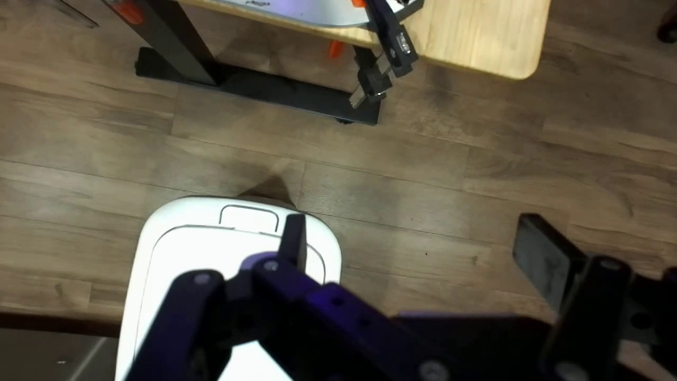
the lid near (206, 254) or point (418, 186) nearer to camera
lid near (206, 254)
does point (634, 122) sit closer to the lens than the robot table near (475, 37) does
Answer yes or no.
No
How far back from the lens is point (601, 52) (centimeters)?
130.4
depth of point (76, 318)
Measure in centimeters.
112.0
